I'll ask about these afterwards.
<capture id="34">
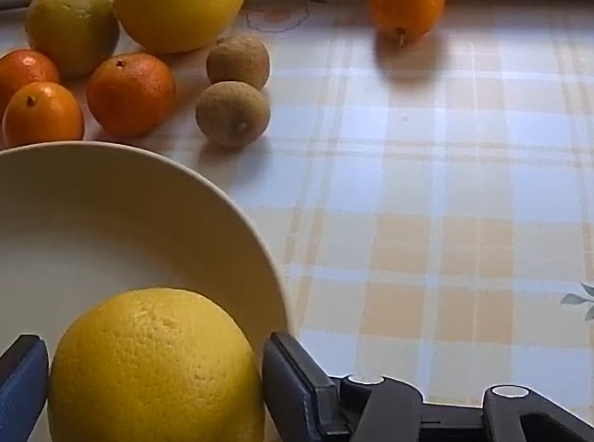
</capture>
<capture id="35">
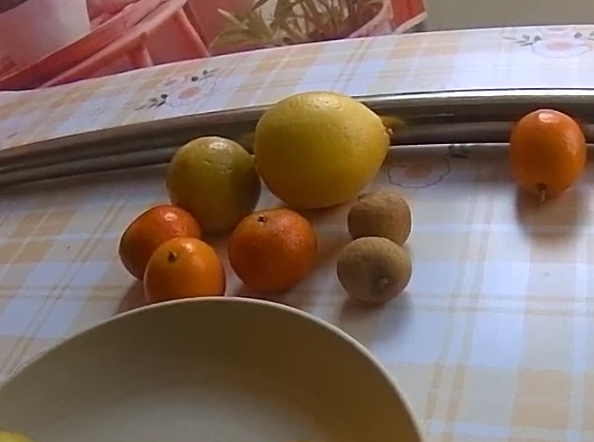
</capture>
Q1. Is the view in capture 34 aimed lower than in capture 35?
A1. yes

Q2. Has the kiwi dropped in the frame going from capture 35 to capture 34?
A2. no

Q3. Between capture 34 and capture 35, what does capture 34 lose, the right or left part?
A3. left

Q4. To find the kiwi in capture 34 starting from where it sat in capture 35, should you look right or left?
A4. left

